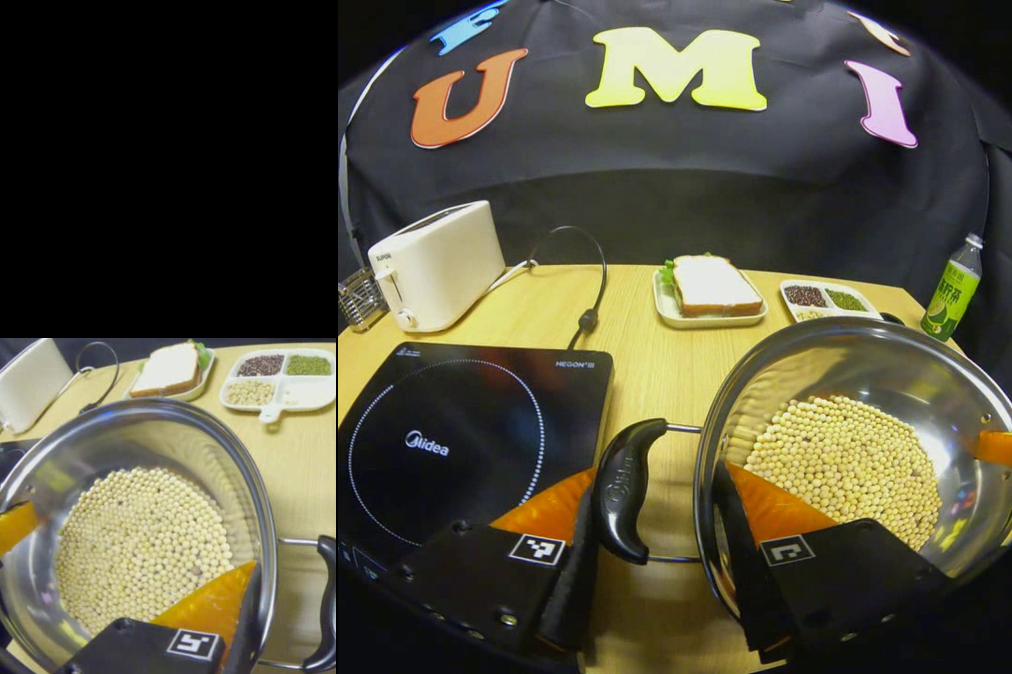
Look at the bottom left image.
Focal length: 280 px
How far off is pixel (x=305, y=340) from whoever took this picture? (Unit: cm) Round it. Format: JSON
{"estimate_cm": 45}
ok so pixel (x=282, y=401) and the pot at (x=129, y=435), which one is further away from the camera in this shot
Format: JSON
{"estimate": "pixel (x=282, y=401)"}
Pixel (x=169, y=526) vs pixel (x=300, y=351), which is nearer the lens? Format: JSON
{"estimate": "pixel (x=169, y=526)"}
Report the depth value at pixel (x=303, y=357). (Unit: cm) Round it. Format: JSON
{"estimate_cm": 33}
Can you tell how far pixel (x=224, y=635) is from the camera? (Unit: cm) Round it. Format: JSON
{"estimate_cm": 8}
